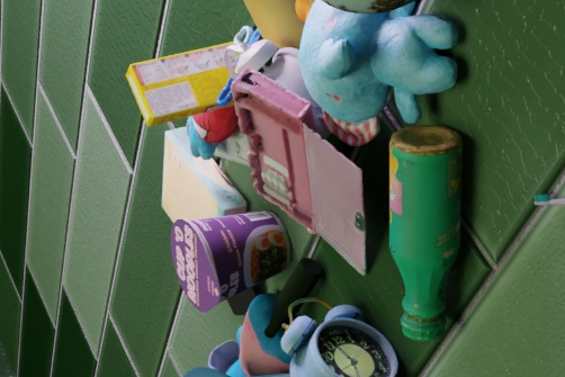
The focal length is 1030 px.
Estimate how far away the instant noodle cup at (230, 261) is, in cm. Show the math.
Opposite edges: (171, 254), (290, 254)
Real span ≈ 15.1 cm
Apparent span = 290 − 171 = 119 px
Distance from the camera = focal length × real span / apparent span = 1030 × 15.1 / 119 = 130.7 cm
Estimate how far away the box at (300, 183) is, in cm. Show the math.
Opposite edges: (233, 88), (367, 262)
Real span ≈ 23.4 cm
Apparent span = √((367 − 233)² + (262 − 88)²) = 220 px
Distance from the camera = focal length × real span / apparent span = 1030 × 23.4 / 220 = 109.6 cm
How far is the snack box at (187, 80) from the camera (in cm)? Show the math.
Opposite edges: (128, 84), (235, 59)
Real span ≈ 13.4 cm
Apparent span = √((235 − 128)² + (84 − 59)²) = 110 px
Distance from the camera = focal length × real span / apparent span = 1030 × 13.4 / 110 = 125.5 cm
